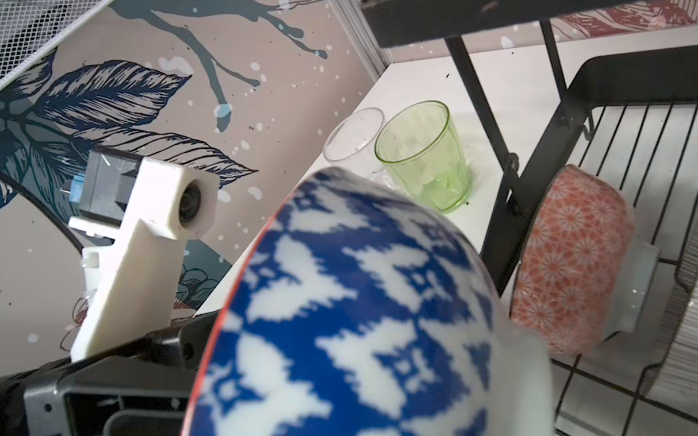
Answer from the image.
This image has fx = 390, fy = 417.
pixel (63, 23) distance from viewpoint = 47 cm.
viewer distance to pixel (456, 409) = 6 cm.
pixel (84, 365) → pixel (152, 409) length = 4 cm.
